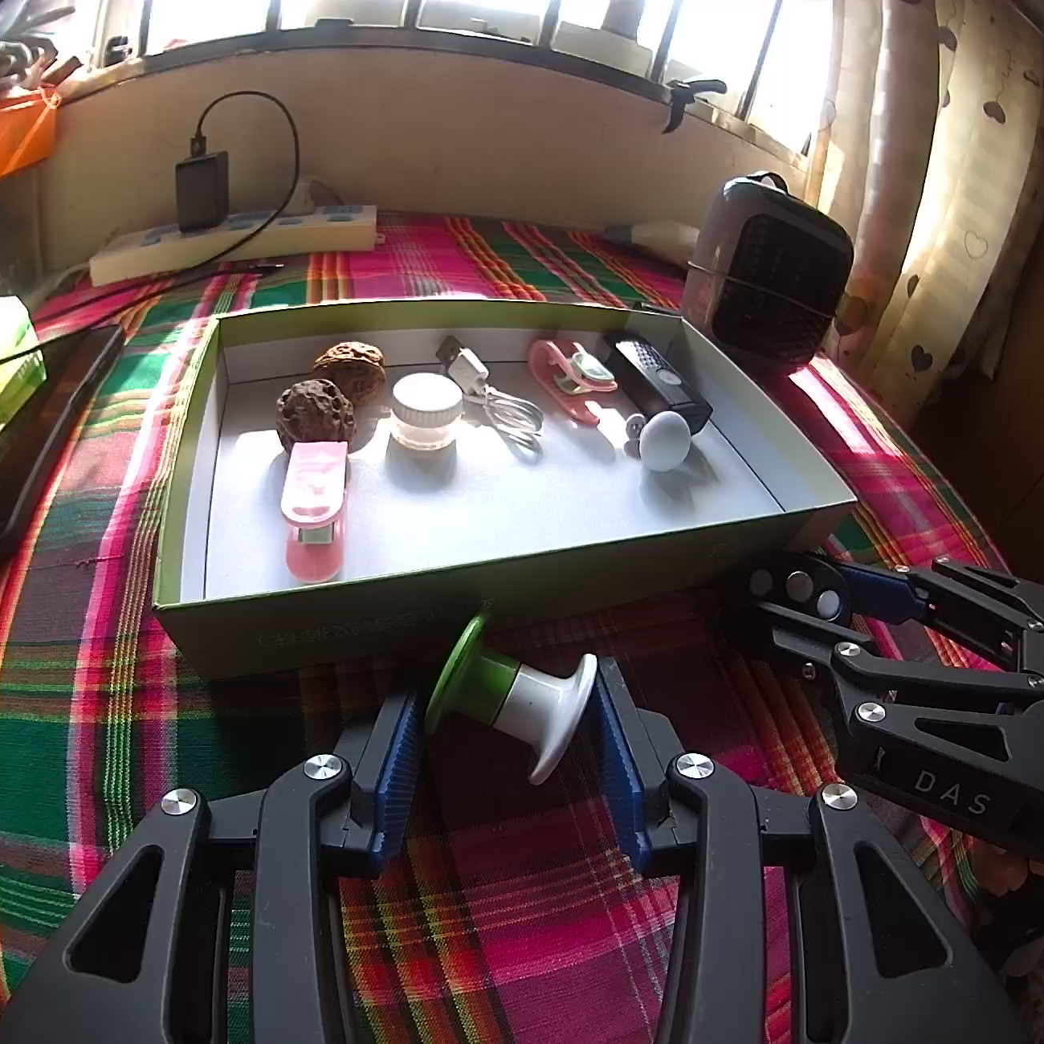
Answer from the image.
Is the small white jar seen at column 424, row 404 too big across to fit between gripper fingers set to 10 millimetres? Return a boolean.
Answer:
true
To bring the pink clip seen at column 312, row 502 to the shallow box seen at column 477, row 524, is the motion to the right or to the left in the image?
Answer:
right
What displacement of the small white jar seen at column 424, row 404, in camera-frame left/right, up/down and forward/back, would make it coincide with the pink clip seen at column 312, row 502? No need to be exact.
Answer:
left 22 millimetres, then down 40 millimetres, then back 48 millimetres
